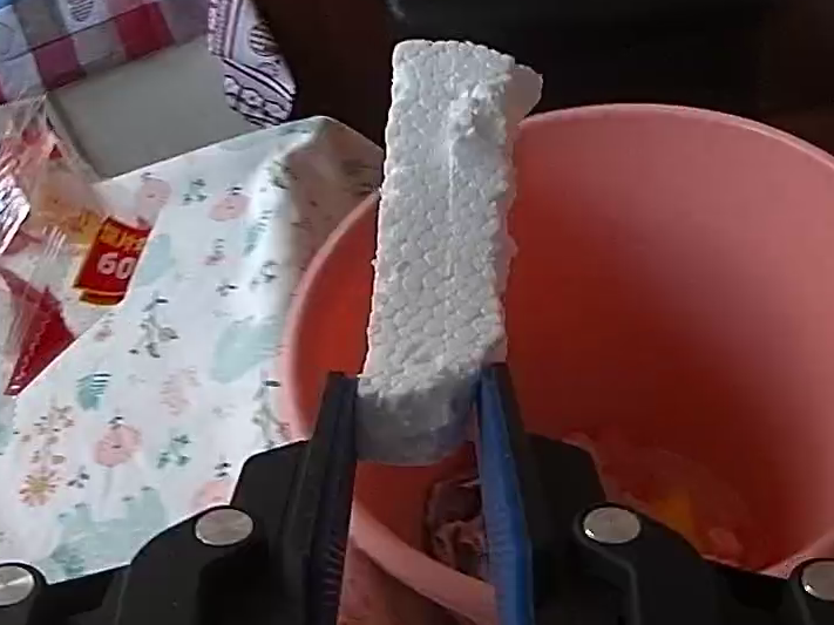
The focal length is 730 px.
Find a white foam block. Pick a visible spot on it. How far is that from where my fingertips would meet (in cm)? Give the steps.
Where the fingertips would meet: pixel (422, 403), depth ≈ 12.9 cm
White foam block: pixel (460, 101), depth ≈ 15.5 cm
Forward = object depth − fingertip depth = 15.5 − 12.9 = 2.6 cm
Right of the fingertips ≈ 0.8 cm
Down from the fingertips ≈ -5.9 cm
Total distance = √(forward² + right² + down²) = √(2.6² + 0.8² + (-5.9)²) = 6.5 cm
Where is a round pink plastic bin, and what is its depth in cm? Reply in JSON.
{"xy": [720, 301], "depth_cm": 30.9}
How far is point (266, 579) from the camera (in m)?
0.073
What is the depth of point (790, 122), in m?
1.034
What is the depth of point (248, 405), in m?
0.266
